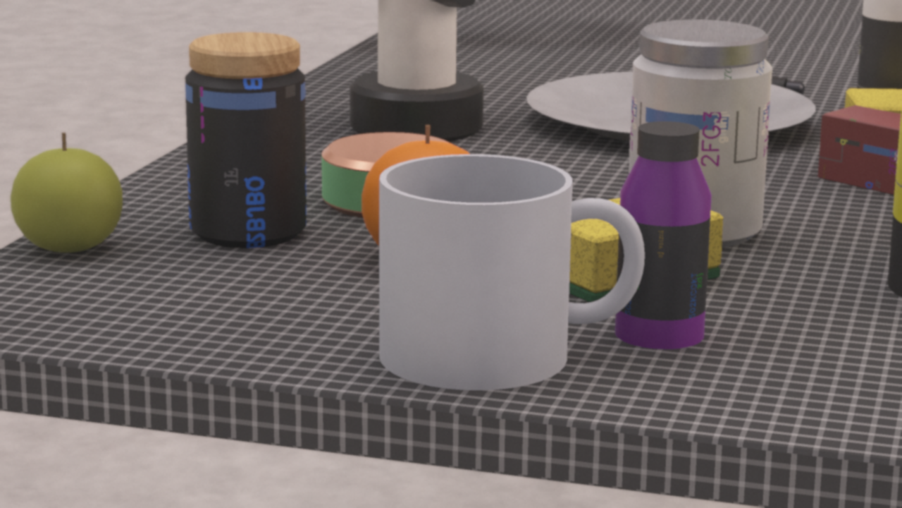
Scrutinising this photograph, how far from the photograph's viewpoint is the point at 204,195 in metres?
1.111

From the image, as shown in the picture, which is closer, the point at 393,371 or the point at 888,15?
the point at 393,371

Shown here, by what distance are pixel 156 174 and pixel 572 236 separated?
351 millimetres

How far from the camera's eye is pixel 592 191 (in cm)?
124.3

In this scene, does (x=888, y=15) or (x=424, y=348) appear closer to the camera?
(x=424, y=348)

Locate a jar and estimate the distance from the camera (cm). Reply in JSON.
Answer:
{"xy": [246, 139], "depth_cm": 109.3}

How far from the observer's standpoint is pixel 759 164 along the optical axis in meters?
1.124

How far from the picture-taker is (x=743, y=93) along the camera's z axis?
1.100 meters

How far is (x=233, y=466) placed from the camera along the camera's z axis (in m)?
2.530

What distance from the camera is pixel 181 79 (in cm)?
477.0

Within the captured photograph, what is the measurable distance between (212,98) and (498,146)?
312mm

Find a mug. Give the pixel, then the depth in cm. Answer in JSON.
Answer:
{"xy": [486, 269], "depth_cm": 89.2}

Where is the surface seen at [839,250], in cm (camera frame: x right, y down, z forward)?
(22.4, -0.2, 112.7)

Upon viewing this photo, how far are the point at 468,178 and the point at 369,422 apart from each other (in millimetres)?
142

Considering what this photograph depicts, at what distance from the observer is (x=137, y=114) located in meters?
4.408

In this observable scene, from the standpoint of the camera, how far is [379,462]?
2.549 meters

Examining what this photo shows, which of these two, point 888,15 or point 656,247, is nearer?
point 656,247

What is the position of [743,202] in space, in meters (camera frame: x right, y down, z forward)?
(0.168, -0.030, 1.121)

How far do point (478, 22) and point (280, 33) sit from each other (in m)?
3.603
